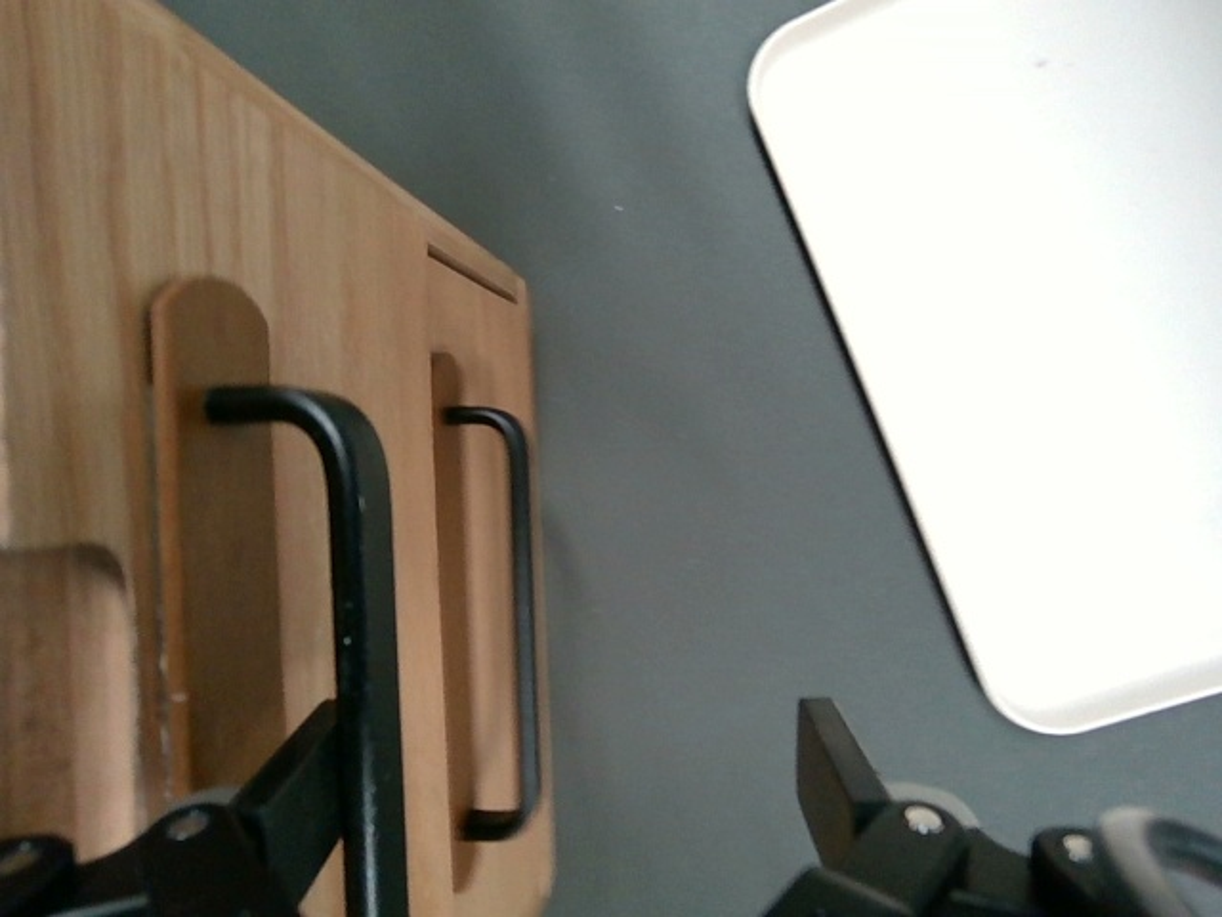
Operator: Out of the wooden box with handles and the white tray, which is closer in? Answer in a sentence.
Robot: That would be the wooden box with handles.
